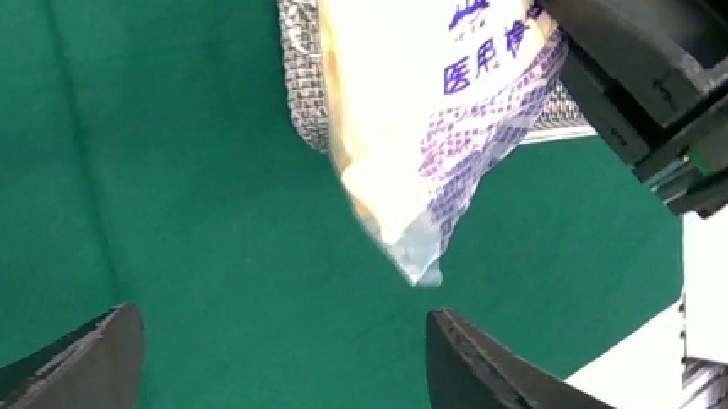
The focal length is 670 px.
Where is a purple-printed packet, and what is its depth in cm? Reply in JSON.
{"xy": [443, 54], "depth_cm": 14.6}
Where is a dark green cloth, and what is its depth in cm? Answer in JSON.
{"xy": [31, 130], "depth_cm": 28.7}
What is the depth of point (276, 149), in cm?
35.9
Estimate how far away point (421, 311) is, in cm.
43.2
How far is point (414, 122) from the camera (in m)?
0.150
